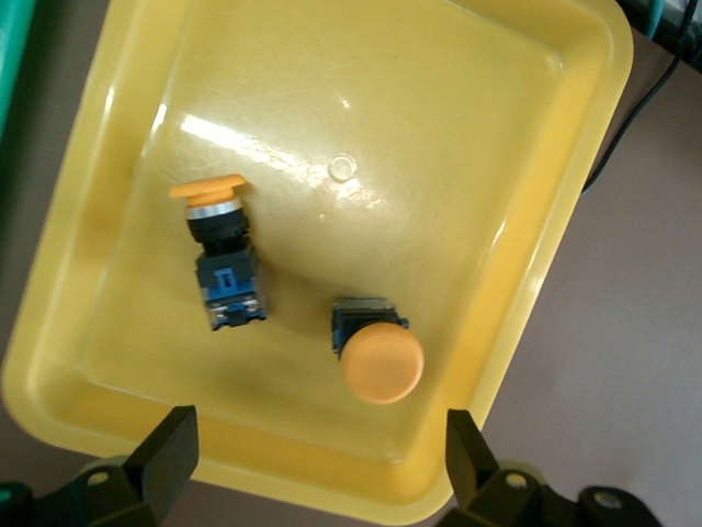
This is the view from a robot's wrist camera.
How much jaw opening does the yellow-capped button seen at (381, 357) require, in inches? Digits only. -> 1.5
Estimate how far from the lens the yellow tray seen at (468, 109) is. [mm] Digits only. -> 254
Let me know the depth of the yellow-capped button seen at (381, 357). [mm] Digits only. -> 192
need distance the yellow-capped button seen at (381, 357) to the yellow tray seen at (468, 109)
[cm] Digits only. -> 16.0
